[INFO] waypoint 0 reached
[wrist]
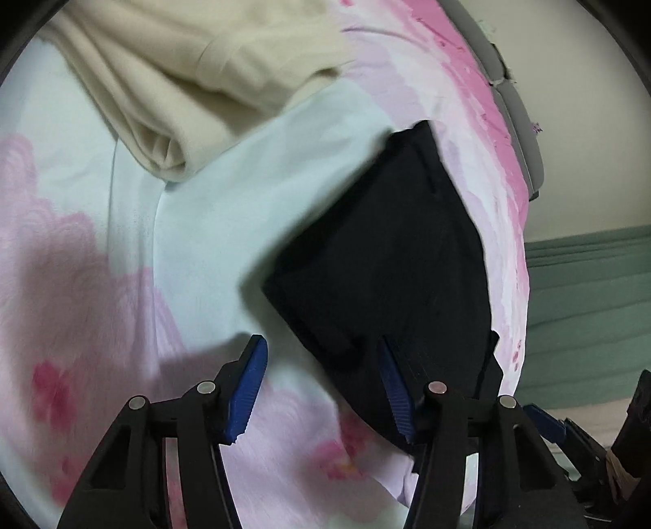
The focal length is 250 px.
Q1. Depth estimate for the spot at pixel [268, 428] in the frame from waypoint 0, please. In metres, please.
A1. Looking through the camera, the spot at pixel [268, 428] in the frame from waypoint 0 is about 0.122 m away.

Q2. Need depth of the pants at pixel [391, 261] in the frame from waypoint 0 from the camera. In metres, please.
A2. The distance between the camera and the pants at pixel [391, 261] in the frame from waypoint 0 comes out to 0.156 m.

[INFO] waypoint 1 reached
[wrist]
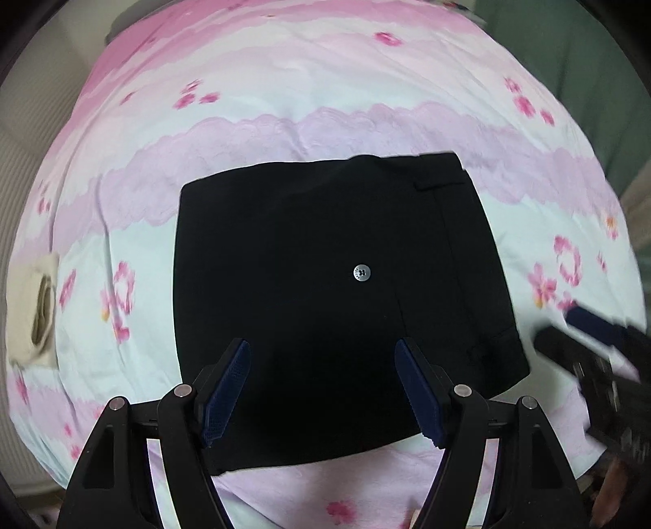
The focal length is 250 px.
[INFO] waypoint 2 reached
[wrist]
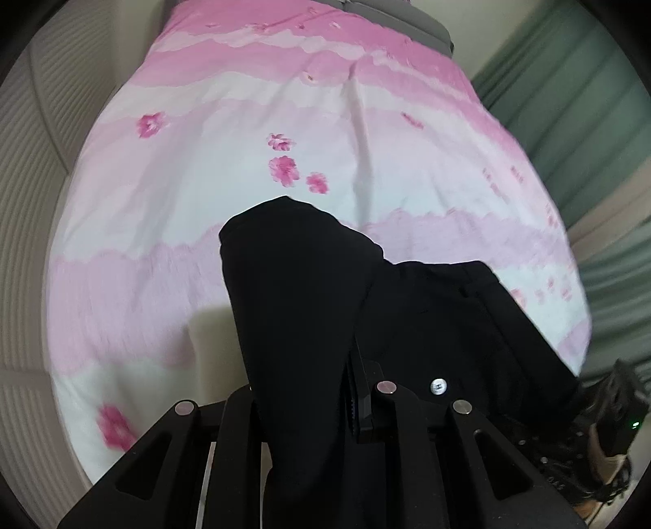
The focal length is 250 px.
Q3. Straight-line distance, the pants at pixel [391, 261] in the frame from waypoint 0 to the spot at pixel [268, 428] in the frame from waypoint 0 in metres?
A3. The pants at pixel [391, 261] in the frame from waypoint 0 and the spot at pixel [268, 428] in the frame from waypoint 0 are 0.127 m apart.

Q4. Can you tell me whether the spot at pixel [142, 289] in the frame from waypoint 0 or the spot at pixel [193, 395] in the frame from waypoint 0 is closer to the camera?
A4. Between the spot at pixel [193, 395] in the frame from waypoint 0 and the spot at pixel [142, 289] in the frame from waypoint 0, the nearer to the camera turns out to be the spot at pixel [193, 395] in the frame from waypoint 0.

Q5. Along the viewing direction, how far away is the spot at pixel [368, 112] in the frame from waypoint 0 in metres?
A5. The distance from the camera to the spot at pixel [368, 112] in the frame from waypoint 0 is 0.192 m.

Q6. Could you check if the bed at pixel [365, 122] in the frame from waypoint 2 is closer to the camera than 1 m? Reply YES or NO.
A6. YES

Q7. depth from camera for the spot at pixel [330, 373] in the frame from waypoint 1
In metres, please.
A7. From where the picture was taken, the spot at pixel [330, 373] in the frame from waypoint 1 is about 0.190 m away.

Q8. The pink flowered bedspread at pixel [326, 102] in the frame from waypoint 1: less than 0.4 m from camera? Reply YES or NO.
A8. YES

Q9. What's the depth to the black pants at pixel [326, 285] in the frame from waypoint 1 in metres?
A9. Relative to the camera, the black pants at pixel [326, 285] in the frame from waypoint 1 sits at a depth of 0.213 m.

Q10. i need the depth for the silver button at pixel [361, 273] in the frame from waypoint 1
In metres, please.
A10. The silver button at pixel [361, 273] in the frame from waypoint 1 sits 0.212 m from the camera.

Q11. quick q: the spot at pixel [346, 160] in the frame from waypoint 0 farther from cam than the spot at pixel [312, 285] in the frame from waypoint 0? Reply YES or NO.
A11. YES

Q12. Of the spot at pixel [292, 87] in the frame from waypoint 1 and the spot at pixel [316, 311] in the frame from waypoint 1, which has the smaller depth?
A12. The nearer to the camera, of the spot at pixel [292, 87] in the frame from waypoint 1 and the spot at pixel [316, 311] in the frame from waypoint 1, is the spot at pixel [316, 311] in the frame from waypoint 1.

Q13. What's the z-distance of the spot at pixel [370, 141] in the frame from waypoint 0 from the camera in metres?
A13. Measured from the camera, the spot at pixel [370, 141] in the frame from waypoint 0 is 0.186 m away.

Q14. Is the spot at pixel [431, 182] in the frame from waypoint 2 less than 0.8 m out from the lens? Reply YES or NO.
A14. YES

